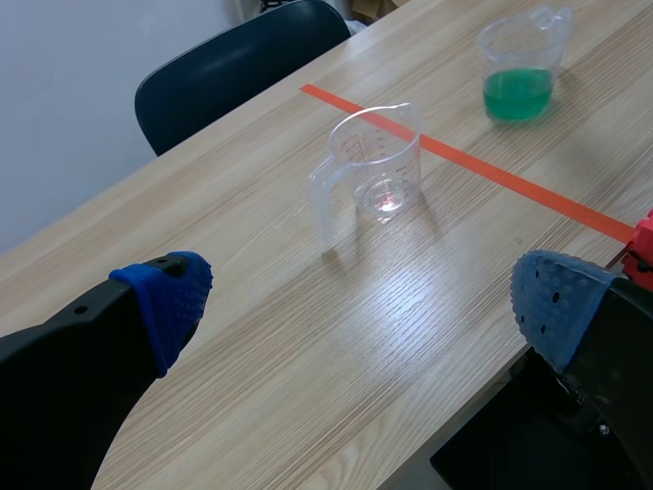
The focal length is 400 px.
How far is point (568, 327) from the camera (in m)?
0.09
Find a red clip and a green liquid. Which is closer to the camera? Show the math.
Red clip: at (638, 260), depth: about 32.2 cm
Green liquid: at (515, 94), depth: about 45.0 cm
Comparison: 32.2 < 45.0
Closer to the camera: red clip
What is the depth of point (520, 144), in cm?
44.7
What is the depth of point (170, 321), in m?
0.10
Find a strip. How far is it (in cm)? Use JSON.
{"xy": [536, 193], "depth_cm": 39.7}
